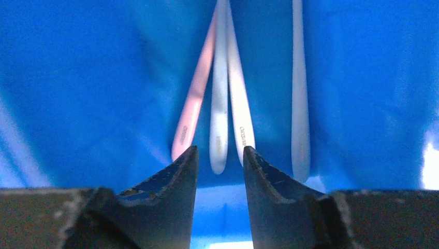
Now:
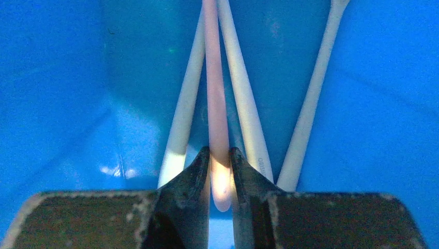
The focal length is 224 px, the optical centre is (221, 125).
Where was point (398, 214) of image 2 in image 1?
on the gripper
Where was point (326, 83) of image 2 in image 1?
[308, 32]
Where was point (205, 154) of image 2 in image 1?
on the gripper
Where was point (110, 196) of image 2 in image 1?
on the gripper
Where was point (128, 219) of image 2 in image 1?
on the gripper
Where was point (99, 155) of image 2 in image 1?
[149, 130]
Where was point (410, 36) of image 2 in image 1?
out of view
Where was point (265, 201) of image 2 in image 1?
on the gripper
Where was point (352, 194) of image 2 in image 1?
on the gripper
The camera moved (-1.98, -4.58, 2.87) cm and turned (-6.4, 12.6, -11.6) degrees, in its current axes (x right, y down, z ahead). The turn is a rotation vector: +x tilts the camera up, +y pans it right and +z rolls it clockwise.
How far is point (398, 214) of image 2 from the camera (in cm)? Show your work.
Same point in image 1: it moves with the camera, so can't triangulate
Estimated depth ≈ 3.2 cm
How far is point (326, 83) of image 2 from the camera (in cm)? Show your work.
Same point in image 1: (308, 32)
Lens distortion: small
With the camera's turn undone = (308, 32) rotated by (6.4, -12.6, 11.6) degrees = (277, 23)
Disparity in y = 23 − 83 = -60 px
Pixels from centre = 23 − 125 = -102 px
Depth = (focal length × move down − pixels from centre × move ahead) ÷ disparity = (224 × (-4.58) − (-102) × 2.87) ÷ (-60) = (-1025.92 − (-292.74)) ÷ (-60) = -733.18 ÷ (-60) = 12.2 cm
